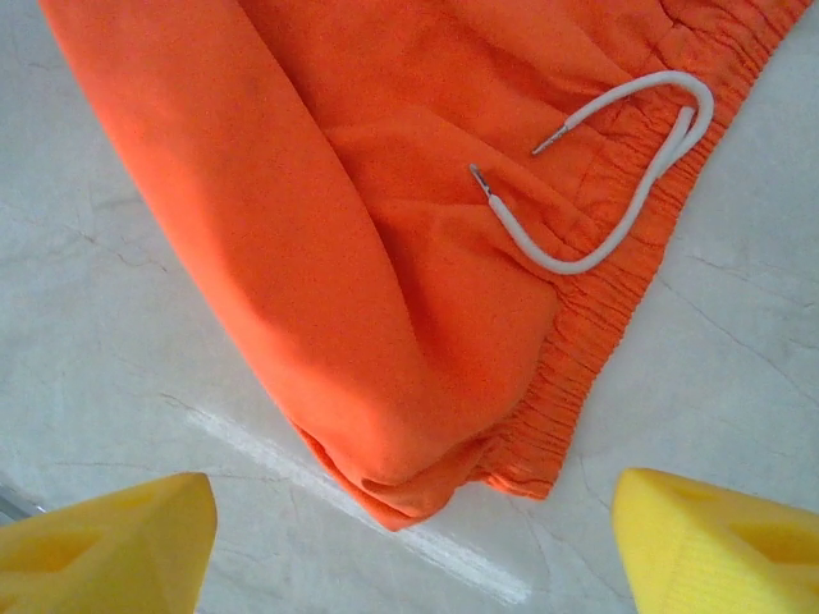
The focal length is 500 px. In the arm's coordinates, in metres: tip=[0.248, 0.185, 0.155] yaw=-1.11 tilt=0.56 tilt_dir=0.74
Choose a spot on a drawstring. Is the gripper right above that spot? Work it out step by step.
Drawstring: pixel (639, 204)
Spot straight below the gripper: (457, 419)
Error right in the image ≈ 0.077 m
Error up in the image ≈ 0.088 m
Image right, in the arm's axes = (cos(yaw), sin(yaw)) = (cos(-1.11), sin(-1.11)) = (0.445, -0.896)
Image up, in the arm's axes = (-sin(yaw), cos(yaw)) = (0.896, 0.445)
Move = error right × image right + error up × image up = 0.077 × (0.445, -0.896) + 0.088 × (0.896, 0.445) = (0.113, -0.030) m
Target = tip + move = (0.248, 0.185) + (0.113, -0.030) = (0.361, 0.155) m
Length of the move = √(0.113² + (-0.030)²) = 0.117 m
Lined up (within 0.02 m)? 0.117 ≥ 0.02, so no
